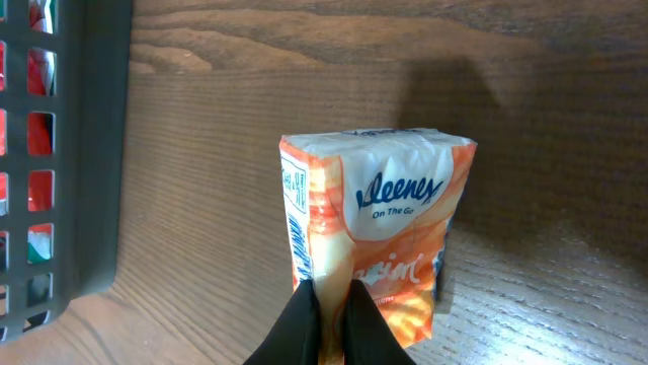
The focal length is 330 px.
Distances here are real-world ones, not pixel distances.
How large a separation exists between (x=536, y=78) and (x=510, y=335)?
0.085 meters

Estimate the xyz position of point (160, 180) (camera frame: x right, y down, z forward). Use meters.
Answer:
(-0.115, -0.001, 0.226)

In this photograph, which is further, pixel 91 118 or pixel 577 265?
pixel 91 118

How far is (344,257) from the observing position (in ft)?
0.262

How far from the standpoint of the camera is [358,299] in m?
0.081

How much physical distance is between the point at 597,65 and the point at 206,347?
239 millimetres

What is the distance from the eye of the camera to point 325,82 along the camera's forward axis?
145mm

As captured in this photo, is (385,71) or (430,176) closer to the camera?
(430,176)

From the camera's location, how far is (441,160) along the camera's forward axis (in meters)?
0.088

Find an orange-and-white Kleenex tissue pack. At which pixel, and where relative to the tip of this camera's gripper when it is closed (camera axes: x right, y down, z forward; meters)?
(375, 223), offset (0.014, -0.023, -0.010)

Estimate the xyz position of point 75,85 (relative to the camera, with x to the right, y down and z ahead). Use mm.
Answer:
(-165, -64, 213)

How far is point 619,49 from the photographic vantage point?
0.090 meters

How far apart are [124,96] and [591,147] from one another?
27.6 centimetres

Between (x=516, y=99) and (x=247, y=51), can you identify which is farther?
(x=247, y=51)

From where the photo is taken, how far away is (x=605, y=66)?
9.2 centimetres

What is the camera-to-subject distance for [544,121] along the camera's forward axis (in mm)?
101

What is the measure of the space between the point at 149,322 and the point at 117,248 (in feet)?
0.219

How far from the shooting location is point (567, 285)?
101 millimetres
